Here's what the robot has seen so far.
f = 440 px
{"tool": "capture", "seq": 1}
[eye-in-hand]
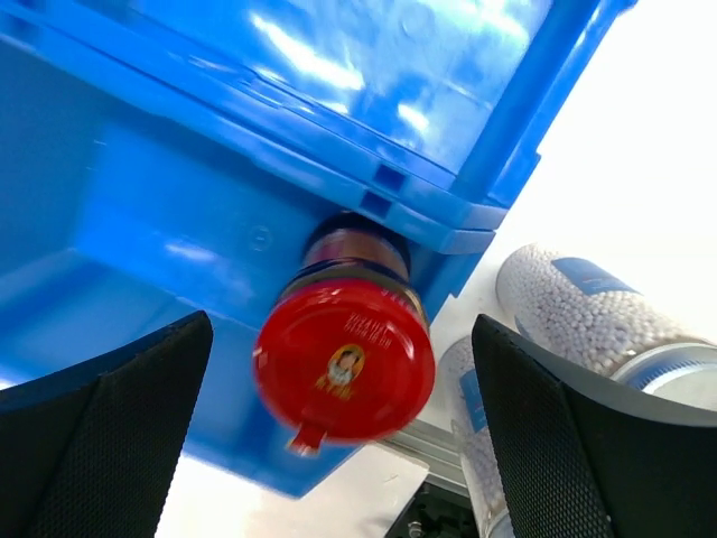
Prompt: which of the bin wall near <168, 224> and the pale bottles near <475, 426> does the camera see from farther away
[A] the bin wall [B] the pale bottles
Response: A

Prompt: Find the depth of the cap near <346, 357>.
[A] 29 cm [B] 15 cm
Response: B

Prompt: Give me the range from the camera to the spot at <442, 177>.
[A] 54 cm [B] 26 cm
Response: B

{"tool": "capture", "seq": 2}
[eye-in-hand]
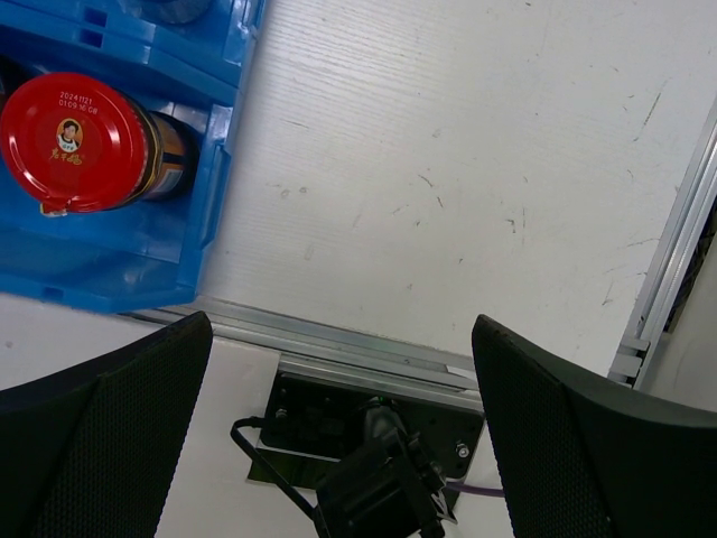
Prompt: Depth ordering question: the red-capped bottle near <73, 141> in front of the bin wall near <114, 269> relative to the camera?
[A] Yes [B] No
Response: A

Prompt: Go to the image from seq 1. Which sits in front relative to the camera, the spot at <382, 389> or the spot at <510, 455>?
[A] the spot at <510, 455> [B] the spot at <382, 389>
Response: A

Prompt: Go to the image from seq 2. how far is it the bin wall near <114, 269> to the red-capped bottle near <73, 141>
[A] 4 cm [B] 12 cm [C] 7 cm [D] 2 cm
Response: B

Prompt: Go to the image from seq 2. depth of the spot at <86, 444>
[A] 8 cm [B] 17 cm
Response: A

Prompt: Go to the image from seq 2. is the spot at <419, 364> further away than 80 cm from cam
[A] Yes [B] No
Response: B

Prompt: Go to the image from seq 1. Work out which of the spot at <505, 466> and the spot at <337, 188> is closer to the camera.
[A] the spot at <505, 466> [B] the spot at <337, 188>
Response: A

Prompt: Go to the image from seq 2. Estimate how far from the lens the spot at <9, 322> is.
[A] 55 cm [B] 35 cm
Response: B

